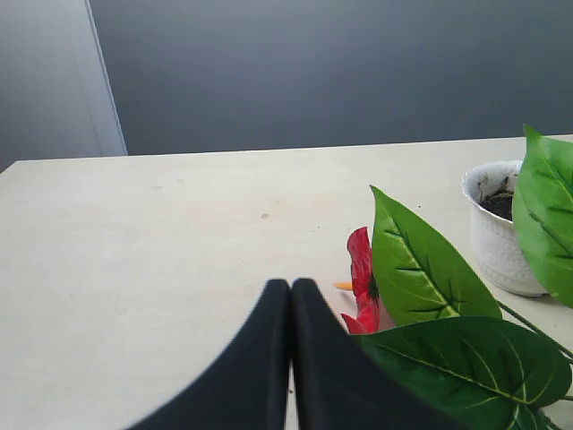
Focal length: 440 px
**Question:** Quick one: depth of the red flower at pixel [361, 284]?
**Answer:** 35.6 centimeters

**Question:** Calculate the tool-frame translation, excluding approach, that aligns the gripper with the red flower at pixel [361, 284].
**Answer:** right: 6.0 centimeters / down: 12.1 centimeters

